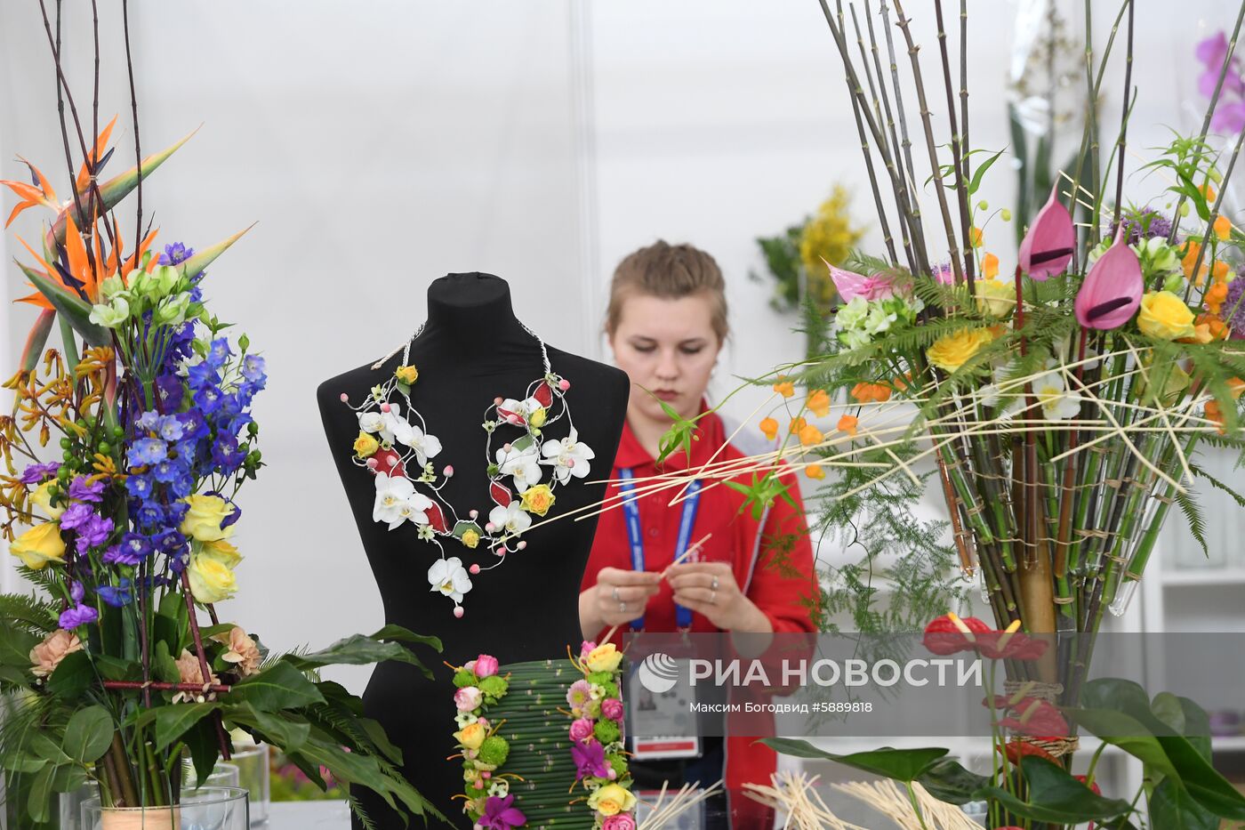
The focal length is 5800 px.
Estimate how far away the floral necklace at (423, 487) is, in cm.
603.1
